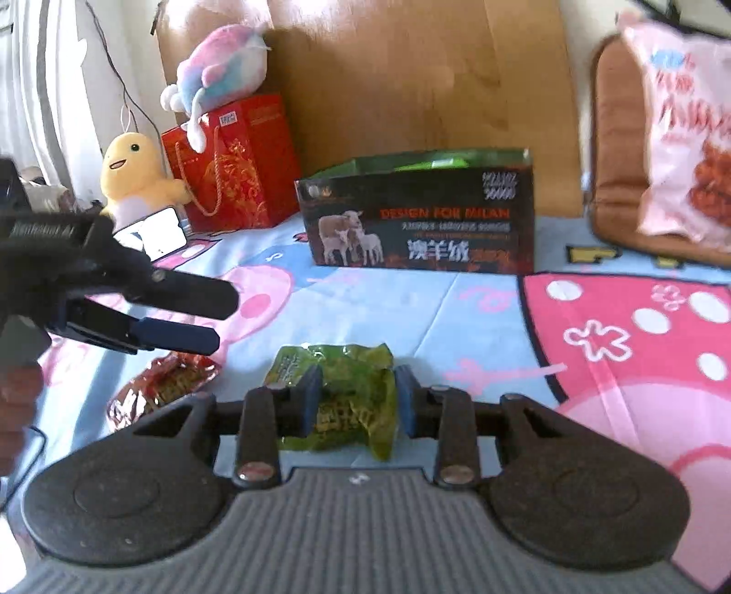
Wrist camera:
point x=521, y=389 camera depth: 0.153 m
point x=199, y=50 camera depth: 0.361 m
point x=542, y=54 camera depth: 0.276 m
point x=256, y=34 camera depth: 0.389 m
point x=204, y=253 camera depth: 0.440 m
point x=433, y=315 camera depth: 0.223 m
